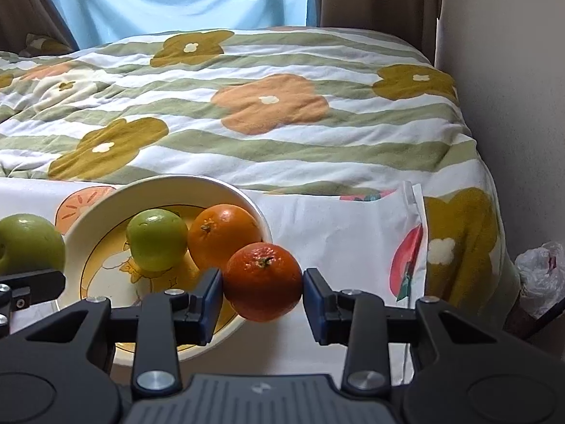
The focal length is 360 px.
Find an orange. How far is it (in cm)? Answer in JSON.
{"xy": [221, 228], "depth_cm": 27.5}
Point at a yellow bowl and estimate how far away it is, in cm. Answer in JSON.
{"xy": [100, 265], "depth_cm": 31.7}
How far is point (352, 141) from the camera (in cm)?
72.4
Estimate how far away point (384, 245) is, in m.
0.310
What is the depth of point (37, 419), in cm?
4.0
